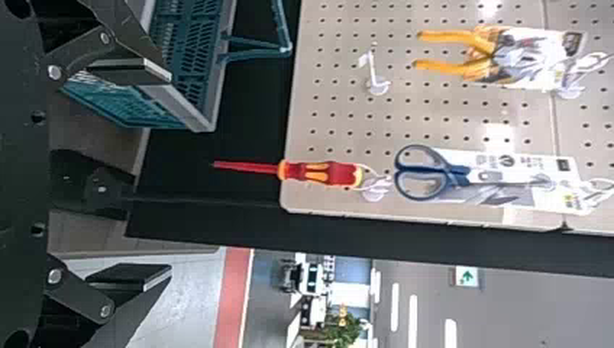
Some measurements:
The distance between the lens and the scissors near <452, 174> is 37 cm.
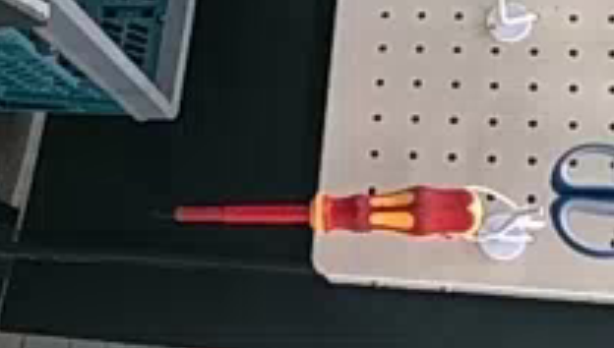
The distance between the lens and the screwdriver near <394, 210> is 37 cm.
